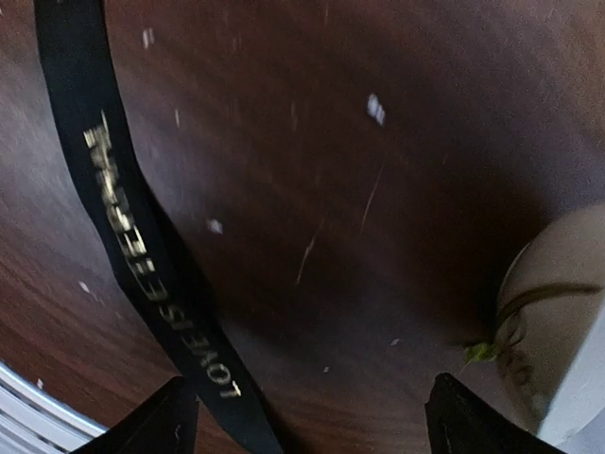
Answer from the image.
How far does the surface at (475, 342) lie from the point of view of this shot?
0.14 m
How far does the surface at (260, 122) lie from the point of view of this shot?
0.09 m
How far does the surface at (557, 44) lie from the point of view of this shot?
0.11 m
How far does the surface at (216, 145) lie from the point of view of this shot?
0.09 m
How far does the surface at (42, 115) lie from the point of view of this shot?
0.08 m
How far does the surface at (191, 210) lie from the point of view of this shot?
0.10 m
